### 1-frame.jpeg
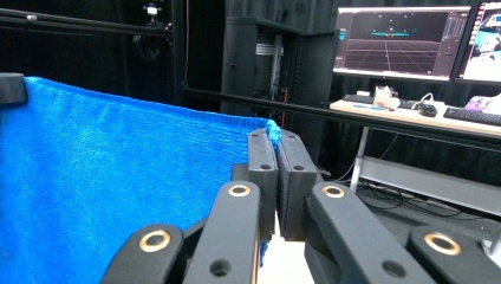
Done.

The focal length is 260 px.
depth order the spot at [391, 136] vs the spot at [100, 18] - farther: the spot at [391, 136]
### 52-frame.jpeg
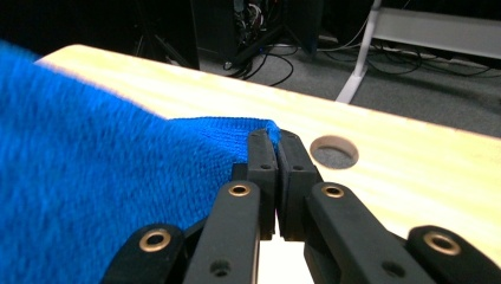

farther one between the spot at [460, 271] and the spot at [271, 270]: the spot at [271, 270]
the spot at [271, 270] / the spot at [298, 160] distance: 0.14 meters
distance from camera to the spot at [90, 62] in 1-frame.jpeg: 1.17 meters
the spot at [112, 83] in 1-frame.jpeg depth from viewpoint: 1.28 meters
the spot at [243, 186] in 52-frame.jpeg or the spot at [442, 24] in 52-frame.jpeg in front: the spot at [243, 186] in 52-frame.jpeg
